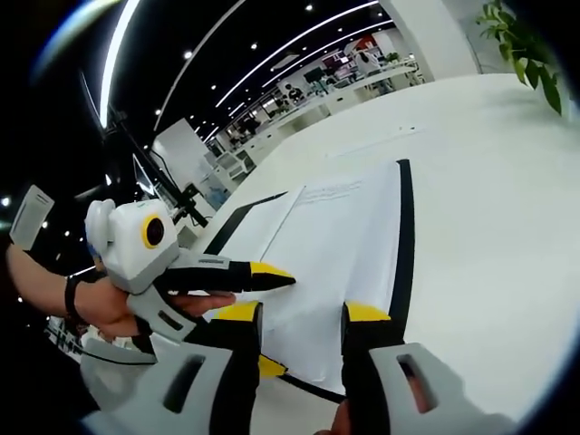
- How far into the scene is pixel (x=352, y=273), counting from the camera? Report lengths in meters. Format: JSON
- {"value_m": 0.168}
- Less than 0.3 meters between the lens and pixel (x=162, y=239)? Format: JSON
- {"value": true}
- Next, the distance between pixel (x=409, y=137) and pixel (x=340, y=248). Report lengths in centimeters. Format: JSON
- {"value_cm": 28.4}
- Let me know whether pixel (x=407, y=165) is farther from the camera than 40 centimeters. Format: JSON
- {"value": false}
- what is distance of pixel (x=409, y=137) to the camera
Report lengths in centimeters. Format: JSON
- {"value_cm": 30.7}
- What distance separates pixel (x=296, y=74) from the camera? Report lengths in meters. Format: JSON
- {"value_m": 4.587}
